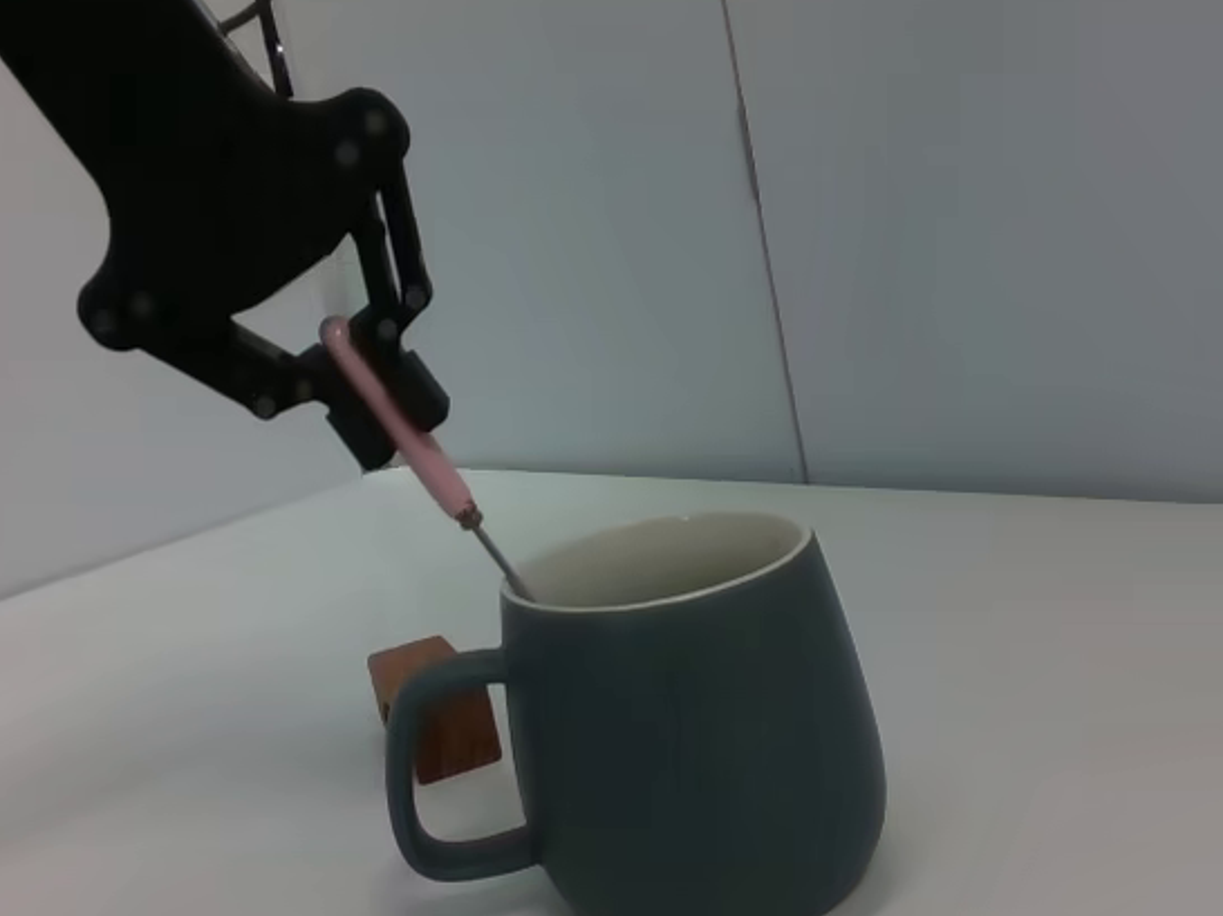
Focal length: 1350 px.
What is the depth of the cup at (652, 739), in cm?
33.1
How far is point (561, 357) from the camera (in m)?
0.850
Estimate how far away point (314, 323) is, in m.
0.998
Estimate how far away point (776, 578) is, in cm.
31.2
